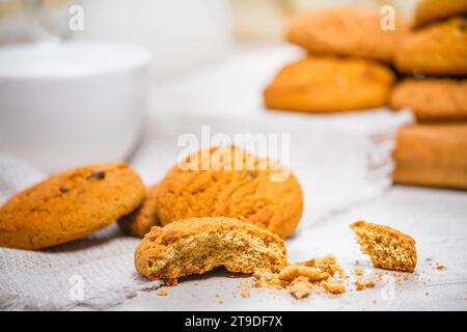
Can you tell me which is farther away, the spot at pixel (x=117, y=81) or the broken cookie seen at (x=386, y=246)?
The spot at pixel (x=117, y=81)
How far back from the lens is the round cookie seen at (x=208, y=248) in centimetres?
42.0 centimetres
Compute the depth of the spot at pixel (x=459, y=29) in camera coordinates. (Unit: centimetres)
53.7 centimetres
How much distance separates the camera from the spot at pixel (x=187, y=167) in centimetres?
47.1 centimetres
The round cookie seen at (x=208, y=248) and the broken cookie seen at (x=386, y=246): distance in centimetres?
7.6 centimetres
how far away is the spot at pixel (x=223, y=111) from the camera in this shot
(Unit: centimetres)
60.2 centimetres
